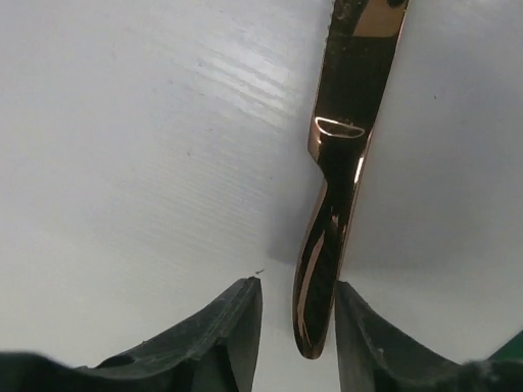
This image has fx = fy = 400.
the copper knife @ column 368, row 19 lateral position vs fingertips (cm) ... right 2
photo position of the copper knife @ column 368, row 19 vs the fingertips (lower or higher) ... higher
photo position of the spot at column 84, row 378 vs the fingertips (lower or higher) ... lower
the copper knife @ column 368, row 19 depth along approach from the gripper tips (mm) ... 32
